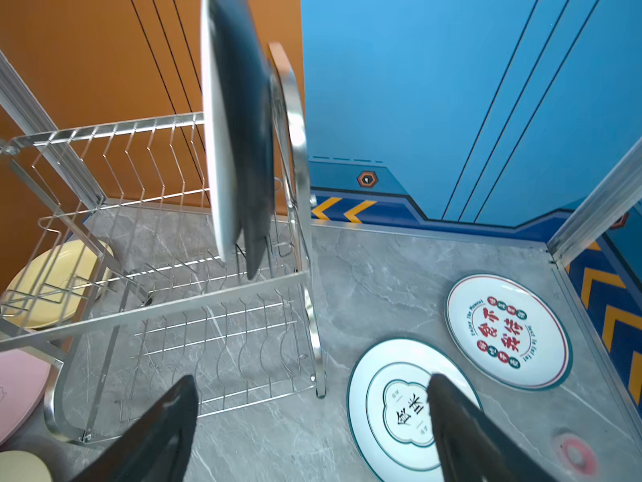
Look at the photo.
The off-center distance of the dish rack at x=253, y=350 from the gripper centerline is 10 centimetres left.
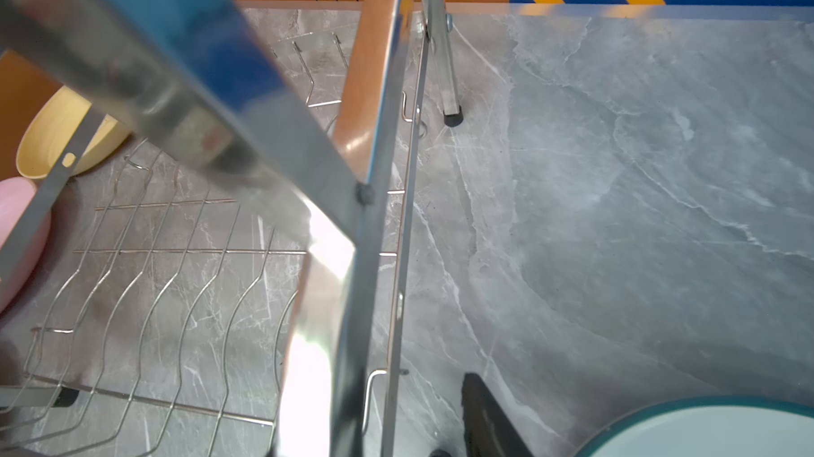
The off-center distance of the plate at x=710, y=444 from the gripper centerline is 14 centimetres right.
